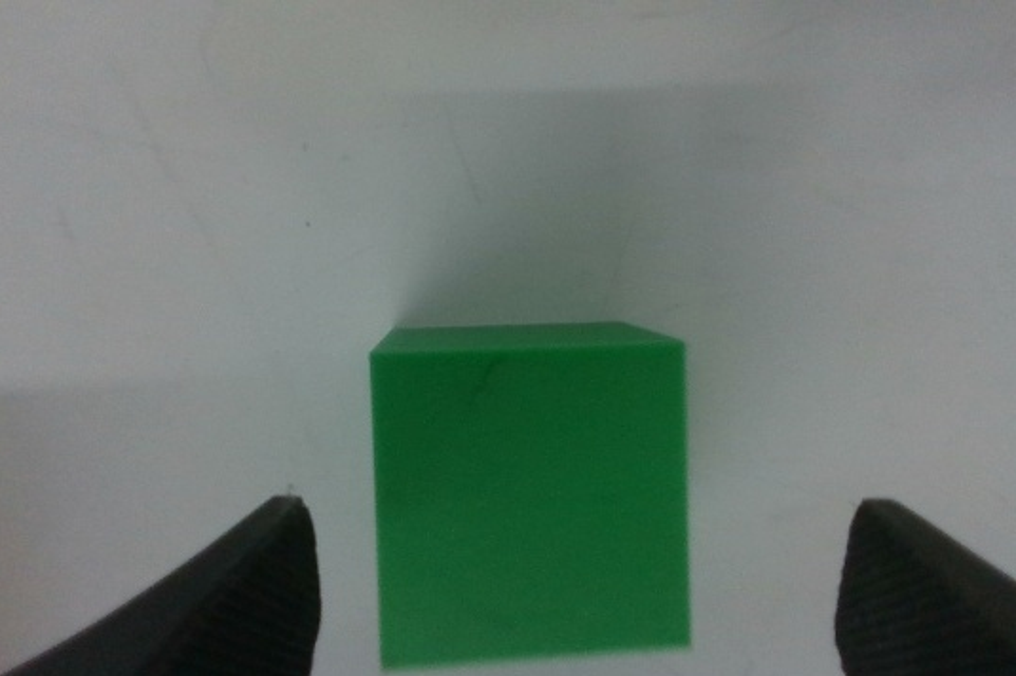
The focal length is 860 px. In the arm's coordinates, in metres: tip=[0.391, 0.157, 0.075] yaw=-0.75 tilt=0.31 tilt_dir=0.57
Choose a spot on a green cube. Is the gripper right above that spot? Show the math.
Green cube: pixel (532, 411)
Where the gripper would land: (561, 527)
Error right in the picture ~ -0.004 m
Error up in the picture ~ 0.019 m
Picture right, in the arm's axes = (cos(yaw), sin(yaw)) = (cos(-0.75), sin(-0.75)) = (0.732, -0.682)
Picture up, in the arm's axes = (-sin(yaw), cos(yaw)) = (0.682, 0.732)
Move = error right * picture right + error up * picture up = -0.004 * (0.732, -0.682) + 0.019 * (0.682, 0.732) = (0.010, 0.017) m
New position = tip + move = (0.391, 0.157) + (0.010, 0.017) = (0.401, 0.174) m
Length of the move = sqrt(0.010**2 + 0.017**2) = 0.01972 m
Lined up (within 0.02 m)? 0.01972 < 0.02, so yes
